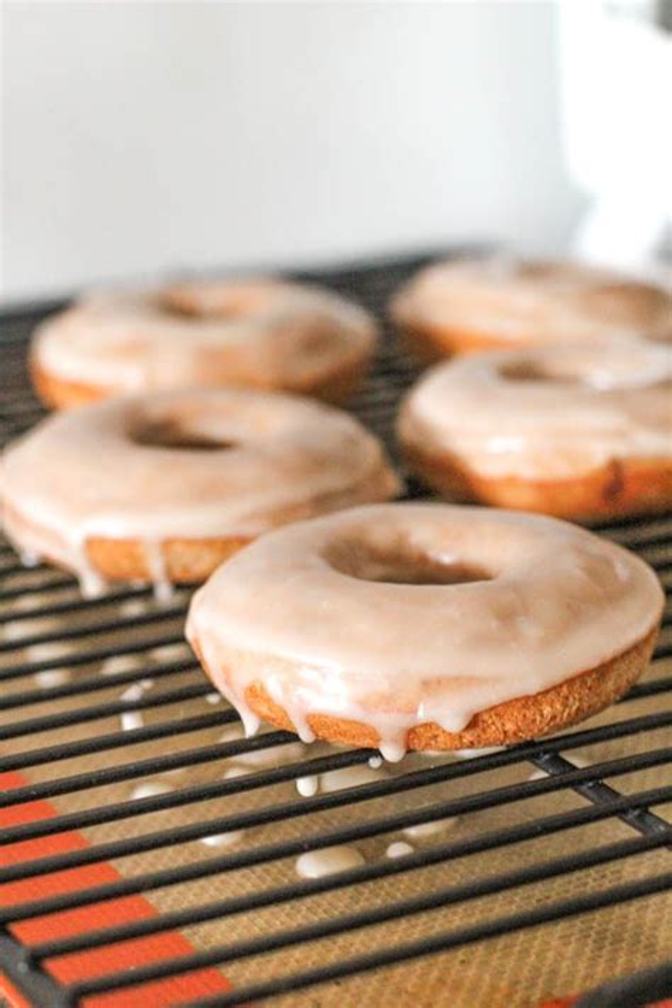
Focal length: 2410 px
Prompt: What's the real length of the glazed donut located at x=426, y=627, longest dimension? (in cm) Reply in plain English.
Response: About 8.2cm.

